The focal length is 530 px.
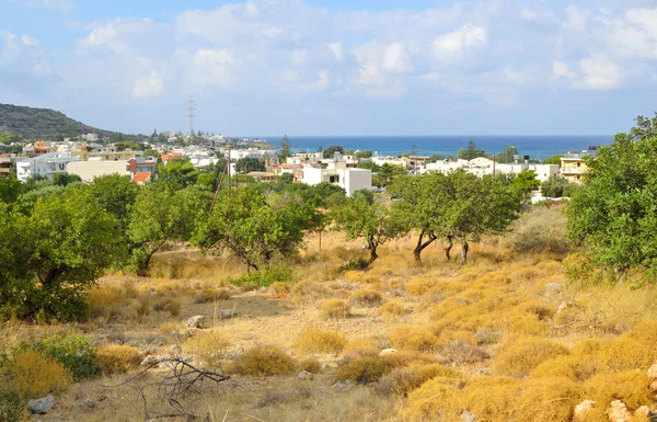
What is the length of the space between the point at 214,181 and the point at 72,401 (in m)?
67.7

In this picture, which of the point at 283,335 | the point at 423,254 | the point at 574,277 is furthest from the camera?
the point at 423,254

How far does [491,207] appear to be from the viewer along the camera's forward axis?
21.4m

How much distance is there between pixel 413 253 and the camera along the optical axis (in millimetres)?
24438

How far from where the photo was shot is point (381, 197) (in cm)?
6975

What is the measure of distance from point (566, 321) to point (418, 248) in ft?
39.2

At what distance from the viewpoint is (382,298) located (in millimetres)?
16266

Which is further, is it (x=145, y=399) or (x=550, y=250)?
(x=550, y=250)

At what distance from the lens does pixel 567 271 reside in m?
15.1

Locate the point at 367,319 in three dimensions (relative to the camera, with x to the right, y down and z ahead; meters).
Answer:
(1.02, 2.84, 14.00)

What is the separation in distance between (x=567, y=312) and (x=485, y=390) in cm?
575

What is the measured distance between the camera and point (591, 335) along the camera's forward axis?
34.4 feet

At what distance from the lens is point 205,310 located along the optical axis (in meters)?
15.2

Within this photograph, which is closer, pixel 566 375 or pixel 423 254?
pixel 566 375

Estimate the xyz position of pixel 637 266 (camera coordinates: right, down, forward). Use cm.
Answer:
(736, 133, 1270)

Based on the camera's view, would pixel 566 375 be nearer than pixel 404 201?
Yes

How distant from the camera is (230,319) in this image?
14000mm

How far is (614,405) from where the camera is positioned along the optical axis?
257 inches

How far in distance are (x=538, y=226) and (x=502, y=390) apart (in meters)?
18.7

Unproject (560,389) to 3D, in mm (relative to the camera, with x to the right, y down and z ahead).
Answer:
(2972, 2291, 6848)

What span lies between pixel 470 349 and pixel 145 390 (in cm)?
585

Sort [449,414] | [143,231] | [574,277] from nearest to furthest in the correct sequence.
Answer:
[449,414]
[574,277]
[143,231]

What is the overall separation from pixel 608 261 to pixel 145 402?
35.5 ft
